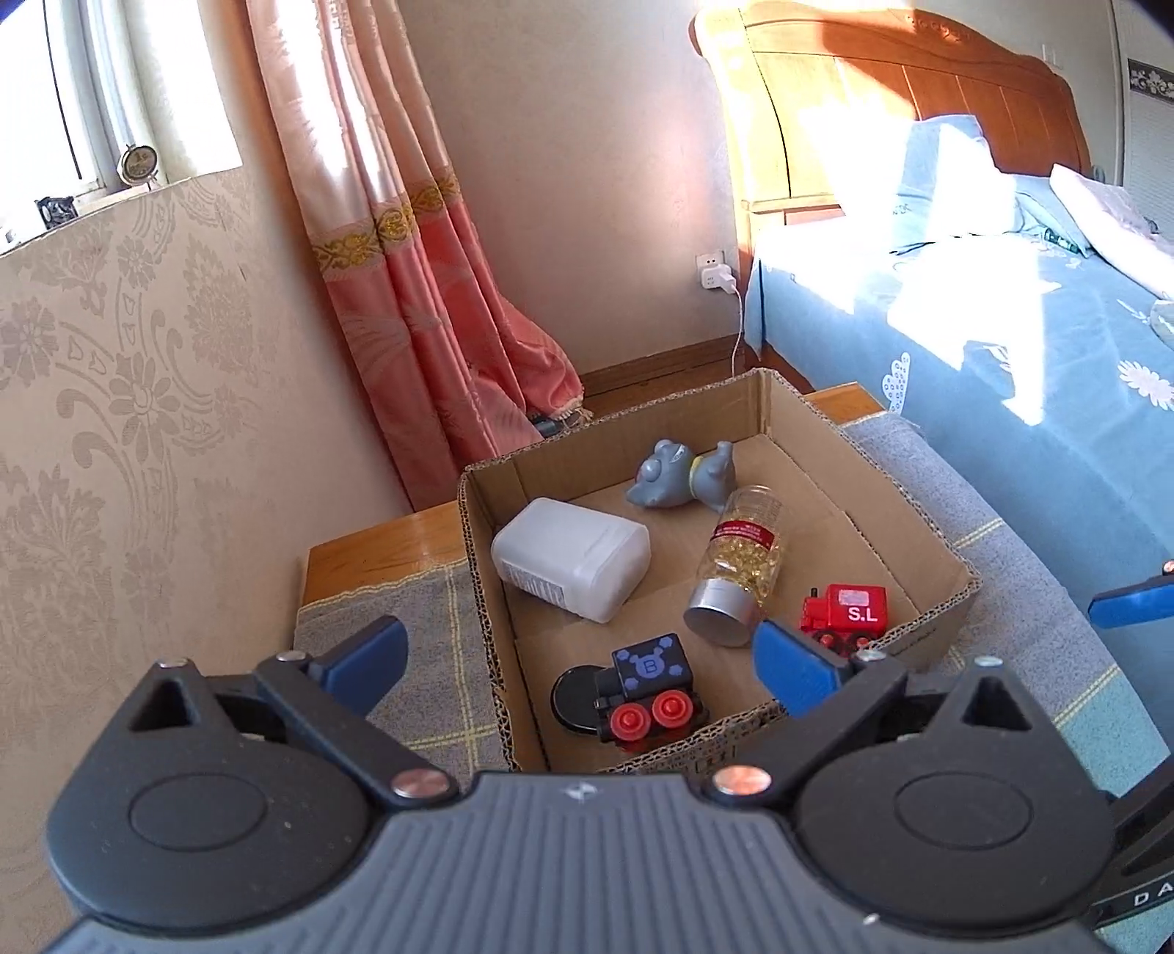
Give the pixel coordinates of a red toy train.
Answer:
(844, 613)
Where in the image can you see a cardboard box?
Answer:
(940, 548)
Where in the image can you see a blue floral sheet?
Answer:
(1028, 353)
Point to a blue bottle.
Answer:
There isn't a blue bottle in this view.
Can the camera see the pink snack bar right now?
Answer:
No.
